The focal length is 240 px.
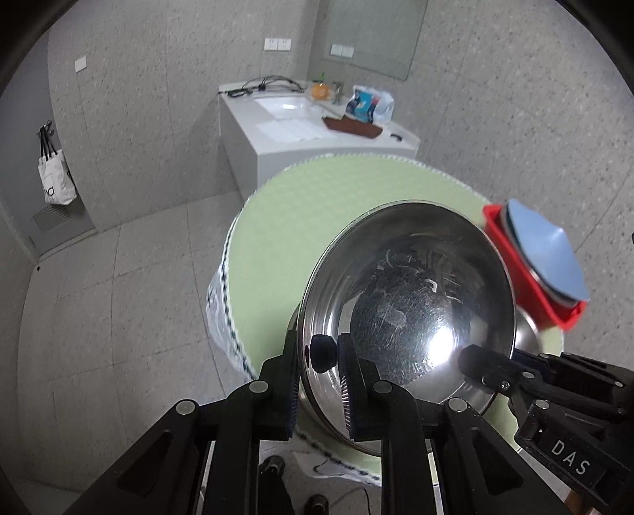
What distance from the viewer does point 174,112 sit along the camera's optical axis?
1068 mm

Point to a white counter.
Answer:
[277,151]

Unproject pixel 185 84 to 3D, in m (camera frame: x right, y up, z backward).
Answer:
(-0.728, 1.072, -0.955)

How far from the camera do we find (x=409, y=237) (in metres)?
0.16

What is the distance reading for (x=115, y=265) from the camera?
122.1 centimetres

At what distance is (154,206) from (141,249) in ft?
1.26

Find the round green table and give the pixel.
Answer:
(301, 222)

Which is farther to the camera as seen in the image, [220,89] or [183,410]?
[220,89]

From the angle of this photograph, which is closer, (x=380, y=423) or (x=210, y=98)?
(x=380, y=423)

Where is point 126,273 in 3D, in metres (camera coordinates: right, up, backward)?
(-1.140, -0.002, -1.201)

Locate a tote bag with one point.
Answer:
[56,178]

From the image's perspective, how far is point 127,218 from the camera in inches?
58.12

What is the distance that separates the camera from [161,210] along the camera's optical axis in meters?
1.55

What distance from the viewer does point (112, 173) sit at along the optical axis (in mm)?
1179

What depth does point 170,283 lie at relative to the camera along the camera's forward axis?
122.0cm

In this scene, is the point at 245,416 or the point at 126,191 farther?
the point at 126,191

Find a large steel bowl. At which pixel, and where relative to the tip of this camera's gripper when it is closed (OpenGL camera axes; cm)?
[408, 301], offset (7.0, 1.4, -4.0)

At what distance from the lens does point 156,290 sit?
1.18m

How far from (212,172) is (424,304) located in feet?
5.43

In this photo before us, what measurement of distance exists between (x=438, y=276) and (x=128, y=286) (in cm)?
153.2

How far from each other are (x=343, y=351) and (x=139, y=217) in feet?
6.56
